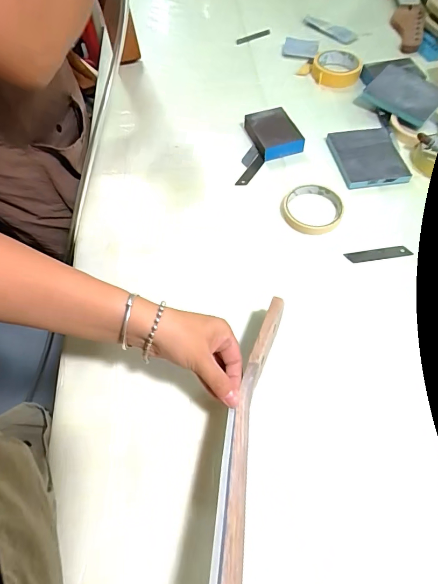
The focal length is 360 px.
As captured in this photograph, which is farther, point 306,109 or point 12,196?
point 306,109

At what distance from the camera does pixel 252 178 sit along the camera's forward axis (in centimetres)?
56.7

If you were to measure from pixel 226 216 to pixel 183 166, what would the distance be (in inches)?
5.27

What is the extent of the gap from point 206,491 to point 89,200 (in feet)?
1.443

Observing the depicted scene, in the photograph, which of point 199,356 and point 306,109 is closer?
point 199,356

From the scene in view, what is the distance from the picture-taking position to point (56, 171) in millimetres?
590

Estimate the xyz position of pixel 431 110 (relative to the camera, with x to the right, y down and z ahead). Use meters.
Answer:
(0.356, -0.304, 0.606)

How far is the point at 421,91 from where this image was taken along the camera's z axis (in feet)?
2.041

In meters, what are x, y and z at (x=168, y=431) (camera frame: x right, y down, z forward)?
(-0.055, 0.151, 0.393)

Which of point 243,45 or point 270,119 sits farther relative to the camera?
point 243,45

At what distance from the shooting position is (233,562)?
27.0cm

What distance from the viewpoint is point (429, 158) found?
23.26 inches

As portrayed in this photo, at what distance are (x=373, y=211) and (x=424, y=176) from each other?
0.375ft

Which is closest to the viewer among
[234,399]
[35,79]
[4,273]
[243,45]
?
[4,273]

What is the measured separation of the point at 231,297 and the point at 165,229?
0.140 metres

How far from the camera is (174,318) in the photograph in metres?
0.327

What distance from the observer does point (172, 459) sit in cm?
37.9

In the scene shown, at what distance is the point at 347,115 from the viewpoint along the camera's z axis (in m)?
0.668

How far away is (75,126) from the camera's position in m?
0.608

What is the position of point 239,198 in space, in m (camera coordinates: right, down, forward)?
(0.032, -0.143, 0.555)

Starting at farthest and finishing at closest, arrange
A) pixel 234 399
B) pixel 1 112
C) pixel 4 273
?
pixel 1 112
pixel 234 399
pixel 4 273

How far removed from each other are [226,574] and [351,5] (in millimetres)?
1020

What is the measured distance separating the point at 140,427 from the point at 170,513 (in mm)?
88
